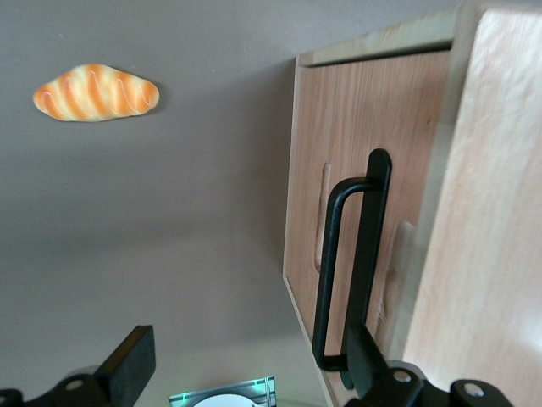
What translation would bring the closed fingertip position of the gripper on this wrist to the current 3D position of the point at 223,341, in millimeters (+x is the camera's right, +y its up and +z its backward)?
(-76, -180, -410)

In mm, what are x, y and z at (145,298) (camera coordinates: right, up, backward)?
(-202, -141, -516)

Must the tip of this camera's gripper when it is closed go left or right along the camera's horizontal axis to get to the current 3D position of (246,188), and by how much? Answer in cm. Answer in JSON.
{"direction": "left", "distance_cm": 2.8}

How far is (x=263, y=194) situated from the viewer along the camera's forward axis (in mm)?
492

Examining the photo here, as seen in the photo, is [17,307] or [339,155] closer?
[339,155]

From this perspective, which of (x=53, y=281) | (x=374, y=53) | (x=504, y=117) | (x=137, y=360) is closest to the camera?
(x=137, y=360)

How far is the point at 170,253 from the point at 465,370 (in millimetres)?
403

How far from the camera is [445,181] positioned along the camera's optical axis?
0.16m

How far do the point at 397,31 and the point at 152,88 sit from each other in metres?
0.30

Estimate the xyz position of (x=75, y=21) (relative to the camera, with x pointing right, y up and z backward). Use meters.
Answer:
(-0.227, 0.214, -0.375)

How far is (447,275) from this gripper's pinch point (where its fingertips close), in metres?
0.11

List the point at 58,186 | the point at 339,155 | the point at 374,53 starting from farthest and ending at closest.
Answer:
1. the point at 58,186
2. the point at 339,155
3. the point at 374,53

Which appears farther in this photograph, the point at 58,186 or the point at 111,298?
the point at 111,298

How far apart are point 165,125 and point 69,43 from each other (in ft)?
0.45

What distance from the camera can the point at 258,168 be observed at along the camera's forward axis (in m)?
0.48

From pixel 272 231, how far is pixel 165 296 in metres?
0.20

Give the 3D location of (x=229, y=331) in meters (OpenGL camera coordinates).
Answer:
(-0.077, -0.212, -0.568)

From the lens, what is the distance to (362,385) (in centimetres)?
12.2

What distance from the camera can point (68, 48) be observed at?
38.3 cm

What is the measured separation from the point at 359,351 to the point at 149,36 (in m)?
0.42

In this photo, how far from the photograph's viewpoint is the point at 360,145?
0.26 meters

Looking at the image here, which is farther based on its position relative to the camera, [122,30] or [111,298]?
[111,298]

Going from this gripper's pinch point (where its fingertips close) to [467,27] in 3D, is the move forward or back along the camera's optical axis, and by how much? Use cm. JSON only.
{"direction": "back", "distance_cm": 2.3}

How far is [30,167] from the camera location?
0.42 m

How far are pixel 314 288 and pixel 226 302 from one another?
0.716ft

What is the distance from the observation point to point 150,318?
0.53 metres

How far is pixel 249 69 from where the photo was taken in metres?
0.43
